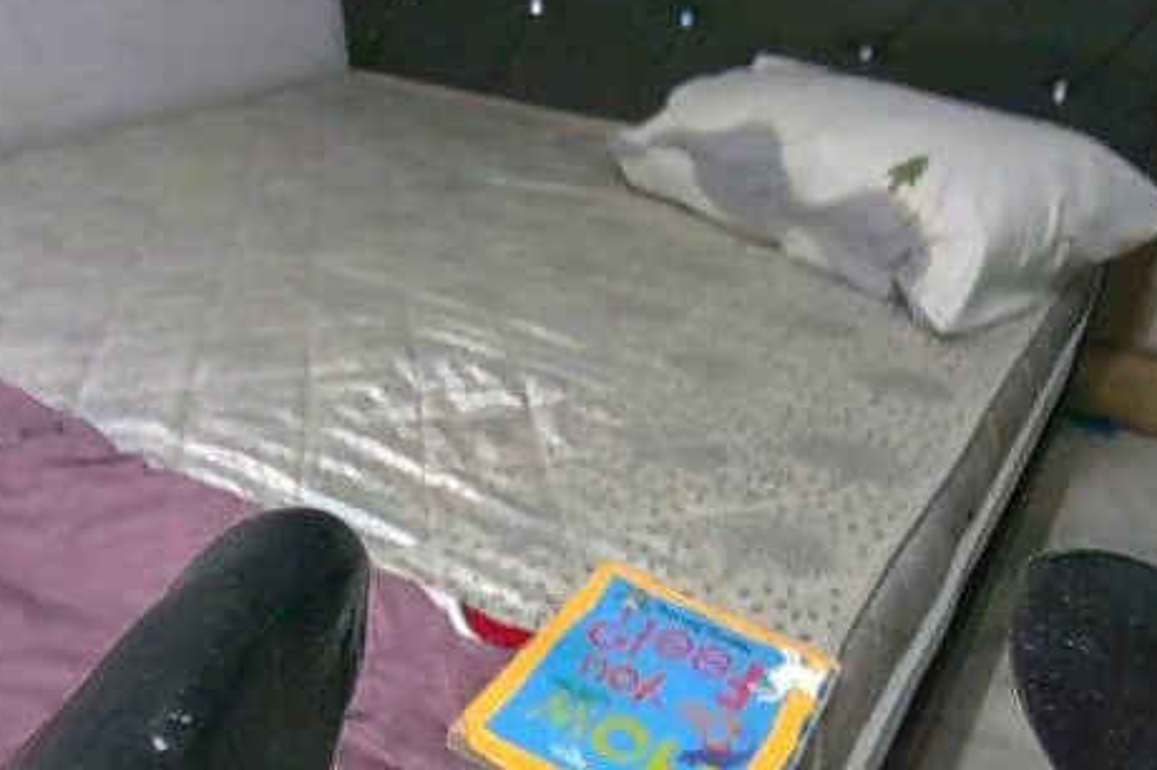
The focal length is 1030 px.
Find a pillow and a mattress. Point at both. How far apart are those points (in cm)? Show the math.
Pillow: at (954, 207), depth ≈ 108.9 cm
Mattress: at (383, 300), depth ≈ 107.4 cm
Offset in the image plane ≈ 61.3 cm
Depth offset = 108.9 − 107.4 = 1.5 cm
Total distance = √(offset in the image plane² + depth offset²) = √(61.3² + 1.5²) = 61.3 cm
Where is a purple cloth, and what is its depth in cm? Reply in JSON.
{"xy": [26, 539], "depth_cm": 68.0}
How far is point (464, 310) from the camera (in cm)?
106.5
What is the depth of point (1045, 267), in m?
1.13
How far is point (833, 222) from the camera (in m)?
1.19
